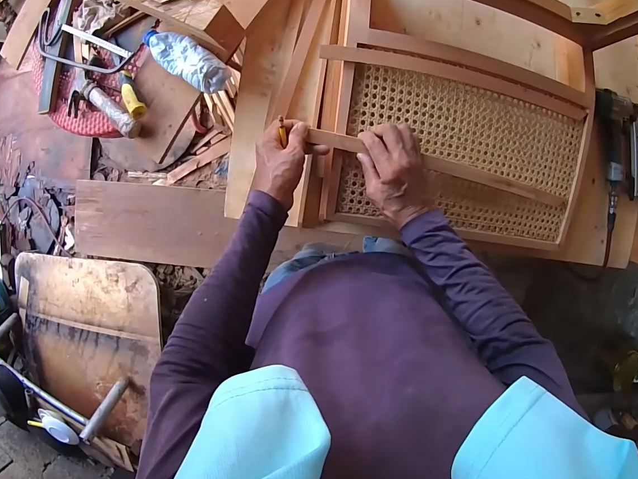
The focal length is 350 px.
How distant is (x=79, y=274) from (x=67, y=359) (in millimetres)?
447

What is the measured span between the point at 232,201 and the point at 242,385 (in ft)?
1.48

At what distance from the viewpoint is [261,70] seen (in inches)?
20.80

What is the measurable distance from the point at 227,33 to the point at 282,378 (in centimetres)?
48.6

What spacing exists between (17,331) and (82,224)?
34.47 inches

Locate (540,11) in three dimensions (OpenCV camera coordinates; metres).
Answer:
(0.387, -0.380, 0.399)

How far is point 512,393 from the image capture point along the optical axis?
0.18 metres

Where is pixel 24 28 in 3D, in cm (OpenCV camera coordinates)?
(-77.0, -55.2, 51.9)

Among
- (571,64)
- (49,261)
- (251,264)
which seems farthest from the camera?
(49,261)

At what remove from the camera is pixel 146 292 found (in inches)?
45.49

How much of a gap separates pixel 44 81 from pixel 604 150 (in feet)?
4.11

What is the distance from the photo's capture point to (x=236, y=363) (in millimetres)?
374

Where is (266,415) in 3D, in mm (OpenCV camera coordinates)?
(-24, 84, 147)

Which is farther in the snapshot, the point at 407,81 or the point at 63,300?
the point at 63,300

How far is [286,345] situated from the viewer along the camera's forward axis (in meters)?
0.35

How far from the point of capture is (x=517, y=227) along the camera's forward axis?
1.832 feet

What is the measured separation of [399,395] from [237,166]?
1.475 feet

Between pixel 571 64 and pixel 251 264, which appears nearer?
pixel 251 264

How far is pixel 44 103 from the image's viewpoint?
535 mm

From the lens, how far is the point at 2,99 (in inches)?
45.71

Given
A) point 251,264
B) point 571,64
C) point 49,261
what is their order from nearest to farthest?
point 251,264 → point 571,64 → point 49,261

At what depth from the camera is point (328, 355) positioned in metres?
0.31
